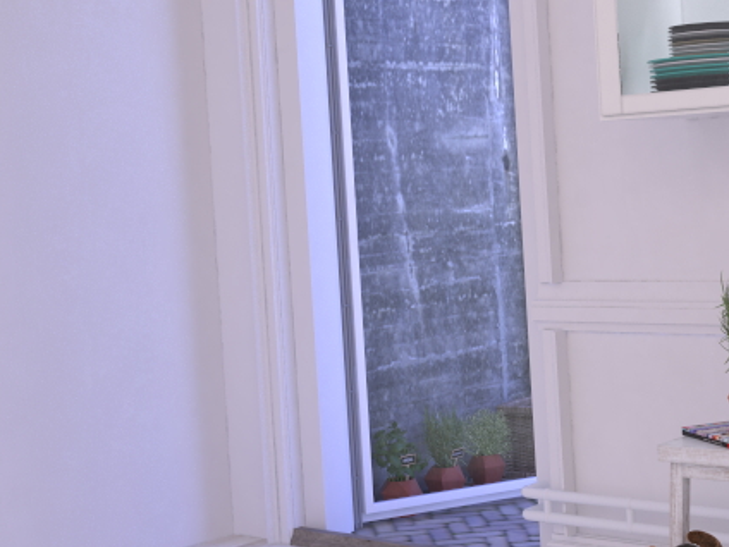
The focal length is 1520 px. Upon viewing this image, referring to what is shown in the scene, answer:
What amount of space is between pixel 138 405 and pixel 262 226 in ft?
2.19

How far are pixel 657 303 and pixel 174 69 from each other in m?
1.83

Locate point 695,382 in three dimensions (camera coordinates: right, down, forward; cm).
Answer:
(83, 28, 382)

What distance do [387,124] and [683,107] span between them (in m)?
1.77

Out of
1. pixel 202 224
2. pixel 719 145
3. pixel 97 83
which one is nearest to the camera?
pixel 719 145

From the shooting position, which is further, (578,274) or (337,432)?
(337,432)

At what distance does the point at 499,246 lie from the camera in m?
5.13

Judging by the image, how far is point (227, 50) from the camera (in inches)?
192

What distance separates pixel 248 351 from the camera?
4933 mm

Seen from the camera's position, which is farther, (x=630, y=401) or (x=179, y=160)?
(x=179, y=160)

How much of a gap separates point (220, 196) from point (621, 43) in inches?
74.2

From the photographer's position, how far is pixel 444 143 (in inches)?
198

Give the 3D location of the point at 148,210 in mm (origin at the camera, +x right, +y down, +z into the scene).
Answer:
(-669, -197, 4790)

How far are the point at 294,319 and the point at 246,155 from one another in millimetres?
536

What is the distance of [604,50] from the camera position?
344 centimetres

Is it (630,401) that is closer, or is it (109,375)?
(630,401)

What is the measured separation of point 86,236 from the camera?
4620 mm

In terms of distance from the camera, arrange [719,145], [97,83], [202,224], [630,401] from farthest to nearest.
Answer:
[202,224], [97,83], [630,401], [719,145]

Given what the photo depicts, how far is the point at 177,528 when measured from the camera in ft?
16.0

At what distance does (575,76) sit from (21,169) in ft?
5.33

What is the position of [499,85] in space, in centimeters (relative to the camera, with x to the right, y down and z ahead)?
(46, -64, 511)

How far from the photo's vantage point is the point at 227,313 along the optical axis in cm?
498

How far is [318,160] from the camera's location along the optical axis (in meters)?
4.80
